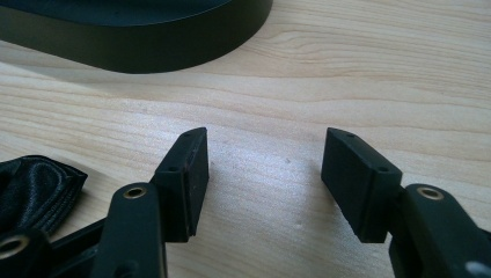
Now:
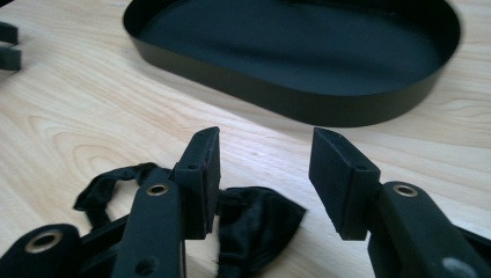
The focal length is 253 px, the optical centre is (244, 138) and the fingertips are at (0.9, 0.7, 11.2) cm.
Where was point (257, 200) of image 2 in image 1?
[17, 174]
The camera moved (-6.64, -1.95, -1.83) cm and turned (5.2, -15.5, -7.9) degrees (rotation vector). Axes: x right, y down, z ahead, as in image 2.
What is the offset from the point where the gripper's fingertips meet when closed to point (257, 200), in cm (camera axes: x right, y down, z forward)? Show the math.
Same point in image 1: (17, 174)
Lens distortion: small
Corrected for the turn = (17, 174) rotated by (-5.2, 15.5, 7.9) degrees = (113, 167)
Parallax in x = 113 - 257 = -144 px
Pixels from centre = 113 - 244 = -131 px
Depth = (focal length · move right - pixels from centre · move ahead) / parallax = (253 · (-6.64) - (-131) · (-1.83)) / (-144) = (-1679.92 - 239.73) / (-144) = -1919.65 / (-144) = 13.3 cm
Right of the camera = (x - centre x) · depth / focal length = (257 - 244) · 13.3 / 253 = 0.7 cm
Down from the camera = (y - centre y) · depth / focal length = (200 - 138) · 13.3 / 253 = 3.3 cm
From the fingertips = (right, down, depth) - fingertips = (0.7, 3.3, 13.3) - (0.9, 0.7, 11.2) = (-0.2, 2.6, 2.1) cm
Between the fingers? no
